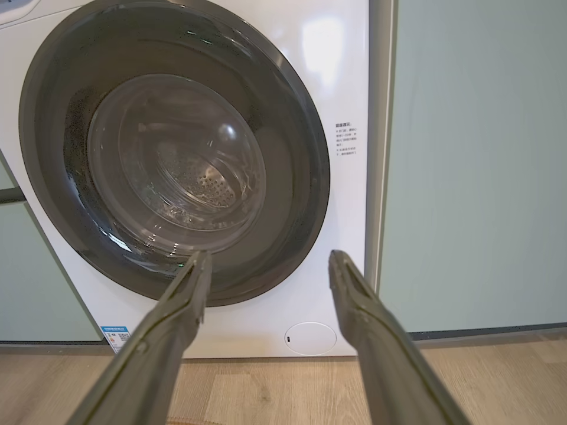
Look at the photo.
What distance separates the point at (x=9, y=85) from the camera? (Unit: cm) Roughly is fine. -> Approximately 40 centimetres.
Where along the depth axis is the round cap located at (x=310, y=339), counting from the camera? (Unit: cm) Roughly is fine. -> 64 centimetres, roughly.
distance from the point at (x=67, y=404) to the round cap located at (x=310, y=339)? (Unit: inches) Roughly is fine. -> Around 23 inches, point to point.
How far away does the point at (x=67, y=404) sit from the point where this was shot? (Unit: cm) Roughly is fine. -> Looks like 64 centimetres.
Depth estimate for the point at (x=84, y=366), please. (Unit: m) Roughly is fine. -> About 0.73 metres from the camera.
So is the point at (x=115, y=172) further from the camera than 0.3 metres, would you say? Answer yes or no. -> yes
